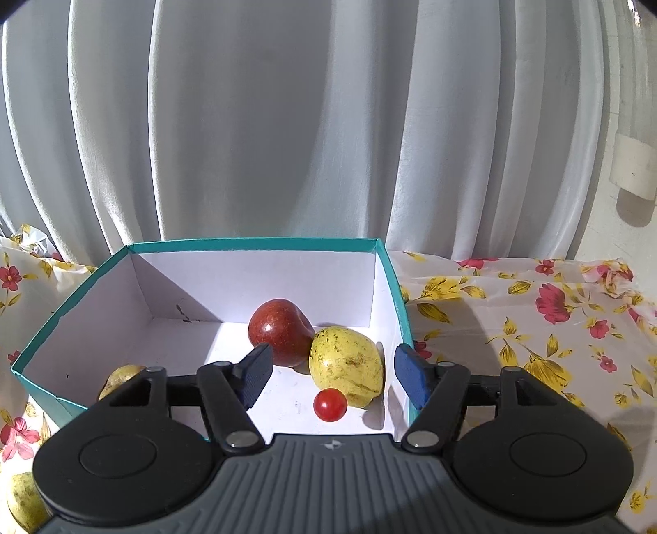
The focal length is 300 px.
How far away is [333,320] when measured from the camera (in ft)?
1.115

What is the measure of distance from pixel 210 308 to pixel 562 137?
626mm

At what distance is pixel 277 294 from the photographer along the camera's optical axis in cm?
32.3

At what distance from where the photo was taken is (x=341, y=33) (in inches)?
11.69

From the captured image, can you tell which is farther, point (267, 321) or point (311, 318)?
point (311, 318)

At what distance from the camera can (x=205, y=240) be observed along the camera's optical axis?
295mm

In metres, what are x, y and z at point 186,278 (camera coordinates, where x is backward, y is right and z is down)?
(-0.319, -0.164, 0.002)

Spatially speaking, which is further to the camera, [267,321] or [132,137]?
[132,137]

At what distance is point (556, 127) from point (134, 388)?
2.017 ft

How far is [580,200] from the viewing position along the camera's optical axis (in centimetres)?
40.4

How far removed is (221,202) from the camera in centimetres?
40.3

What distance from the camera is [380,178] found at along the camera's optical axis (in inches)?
16.49

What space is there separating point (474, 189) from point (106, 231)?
563 millimetres

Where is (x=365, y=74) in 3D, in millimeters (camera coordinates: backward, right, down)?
(-325, 42, -255)

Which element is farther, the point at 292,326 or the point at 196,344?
the point at 196,344

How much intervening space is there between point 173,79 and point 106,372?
34.5 centimetres

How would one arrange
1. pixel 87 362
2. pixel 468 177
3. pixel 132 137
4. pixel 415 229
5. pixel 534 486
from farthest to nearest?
1. pixel 415 229
2. pixel 468 177
3. pixel 132 137
4. pixel 87 362
5. pixel 534 486

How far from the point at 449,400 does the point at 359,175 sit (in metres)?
0.379

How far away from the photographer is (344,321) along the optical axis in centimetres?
34.0

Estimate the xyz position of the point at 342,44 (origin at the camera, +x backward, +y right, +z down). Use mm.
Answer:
(-306, 13, -293)

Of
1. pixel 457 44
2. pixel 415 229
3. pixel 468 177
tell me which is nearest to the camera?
pixel 457 44

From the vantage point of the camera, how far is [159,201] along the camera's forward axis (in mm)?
361

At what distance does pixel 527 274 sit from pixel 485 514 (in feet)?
1.588
